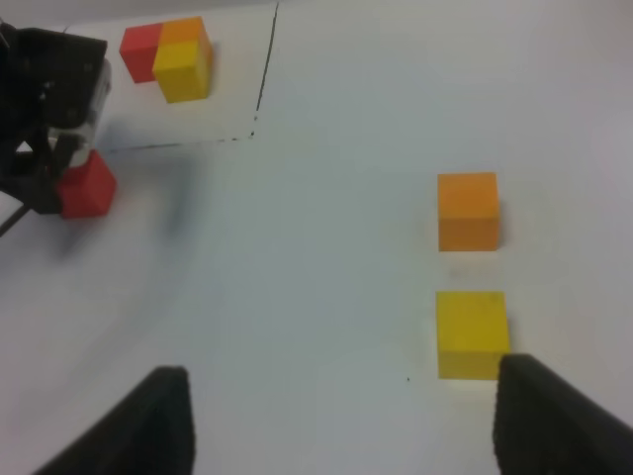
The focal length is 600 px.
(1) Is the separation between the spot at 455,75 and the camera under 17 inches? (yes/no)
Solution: no
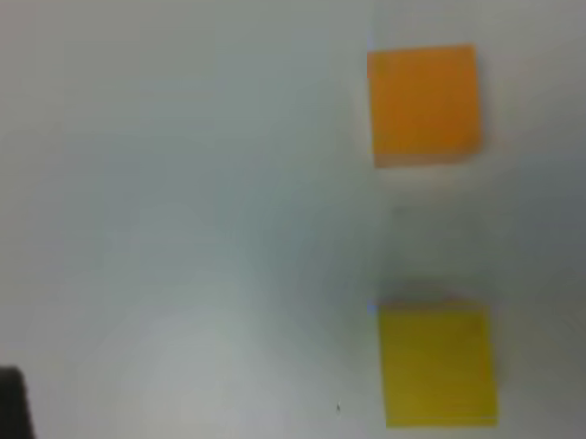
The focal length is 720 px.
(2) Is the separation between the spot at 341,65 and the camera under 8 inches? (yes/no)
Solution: no
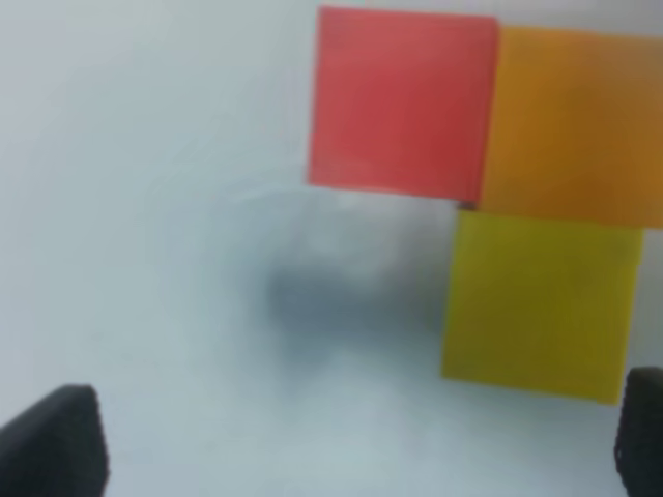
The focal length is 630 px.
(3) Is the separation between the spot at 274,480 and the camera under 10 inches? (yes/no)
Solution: yes
